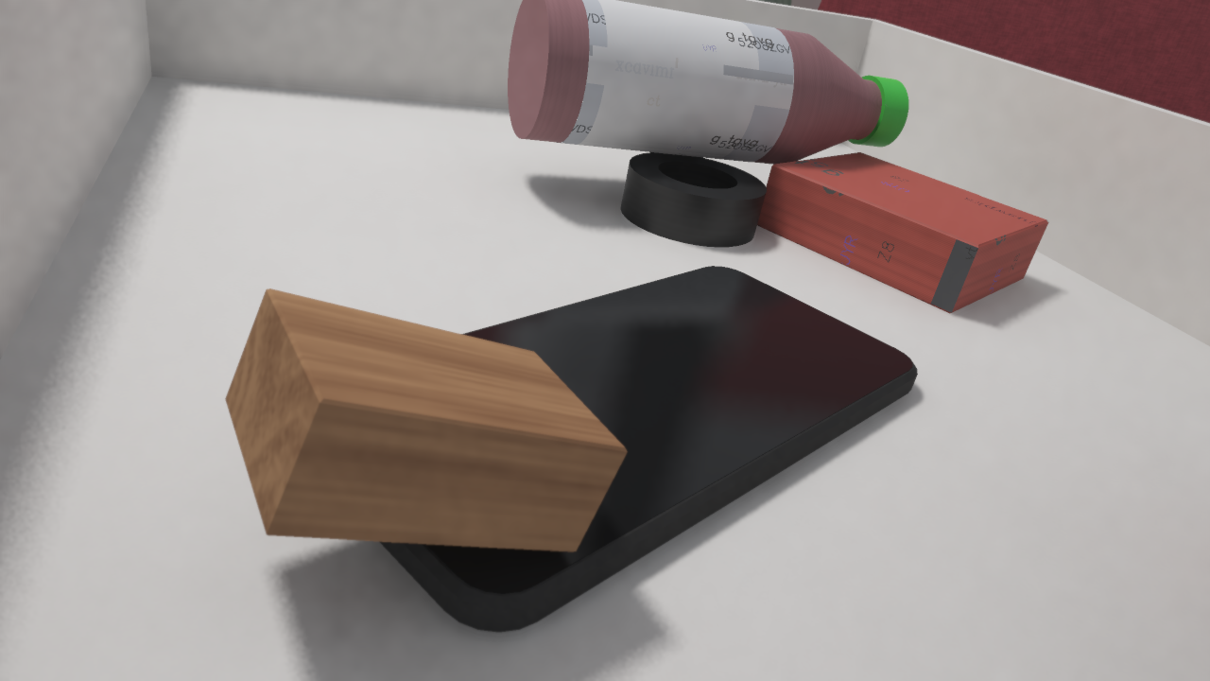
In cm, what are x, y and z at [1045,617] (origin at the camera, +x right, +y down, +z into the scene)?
(8.6, 5.4, 16.1)

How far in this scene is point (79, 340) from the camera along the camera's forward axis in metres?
0.187

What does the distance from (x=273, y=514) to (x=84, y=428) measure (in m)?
0.080

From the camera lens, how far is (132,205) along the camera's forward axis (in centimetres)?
25.5

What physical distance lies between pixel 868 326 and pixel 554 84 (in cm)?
13.7

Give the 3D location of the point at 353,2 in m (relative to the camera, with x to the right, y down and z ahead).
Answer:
(-0.120, -0.161, 0.393)

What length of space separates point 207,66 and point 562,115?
7.79 inches

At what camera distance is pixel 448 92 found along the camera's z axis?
0.428 m

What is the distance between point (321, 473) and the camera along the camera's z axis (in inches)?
4.25

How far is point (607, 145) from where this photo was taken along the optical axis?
323mm

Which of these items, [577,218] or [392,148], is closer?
[577,218]

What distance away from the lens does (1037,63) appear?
2.863m

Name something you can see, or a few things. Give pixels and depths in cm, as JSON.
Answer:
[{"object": "block", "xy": [411, 433], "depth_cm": 11.2}]

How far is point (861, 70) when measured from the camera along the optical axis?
495mm

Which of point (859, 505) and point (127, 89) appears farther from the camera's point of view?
point (127, 89)

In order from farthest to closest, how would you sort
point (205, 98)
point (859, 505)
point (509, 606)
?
point (205, 98) > point (859, 505) > point (509, 606)

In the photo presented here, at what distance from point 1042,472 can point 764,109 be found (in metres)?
0.175

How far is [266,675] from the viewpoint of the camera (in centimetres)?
12.1
